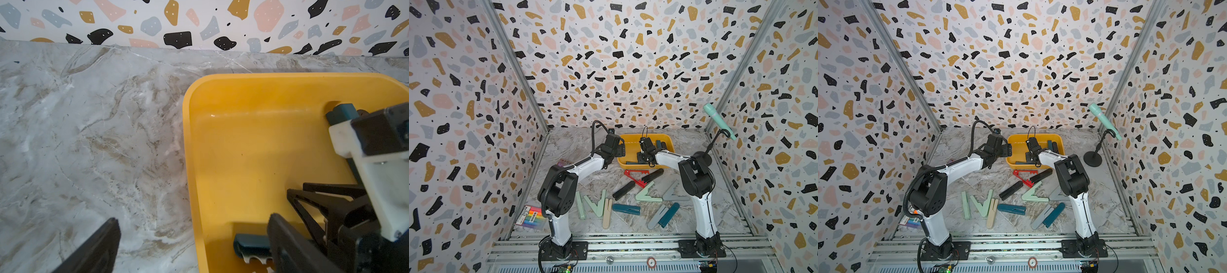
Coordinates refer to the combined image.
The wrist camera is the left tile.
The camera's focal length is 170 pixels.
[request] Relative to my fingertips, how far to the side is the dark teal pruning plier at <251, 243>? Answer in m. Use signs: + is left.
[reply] -0.066
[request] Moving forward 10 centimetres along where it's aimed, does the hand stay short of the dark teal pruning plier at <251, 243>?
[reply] nope
